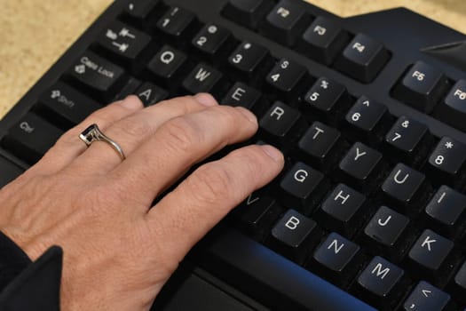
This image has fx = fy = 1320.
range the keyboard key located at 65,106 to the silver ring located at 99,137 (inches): 1.1
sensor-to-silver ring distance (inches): 22.6
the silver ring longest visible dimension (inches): 0.9
